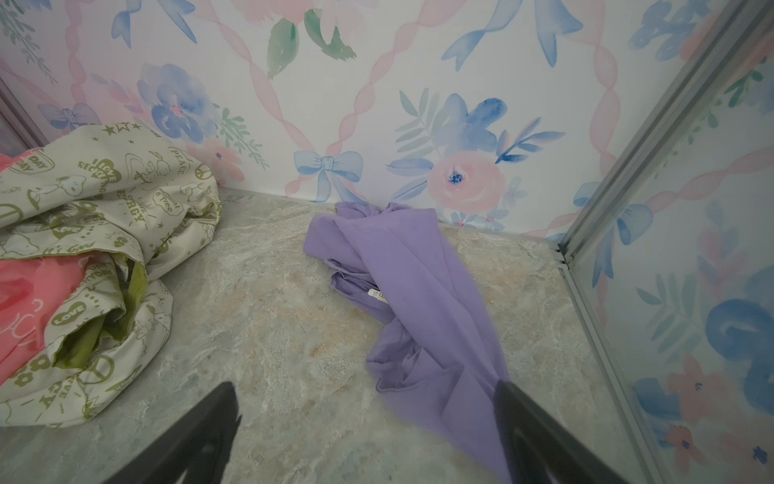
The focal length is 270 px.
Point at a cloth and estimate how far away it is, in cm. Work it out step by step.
Position in the image: (418, 293)
Opposite edges: (369, 371), (487, 310)
Size in the image = √((487 - 369)² + (371 - 310)²) = 133 px
Physical size ≈ 18.5 cm
Depth = focal length × physical size / size in the image = 270 × 18.5 / 133 = 37.6 cm
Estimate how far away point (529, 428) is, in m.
0.07
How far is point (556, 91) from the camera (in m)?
0.40
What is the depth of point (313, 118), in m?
0.49
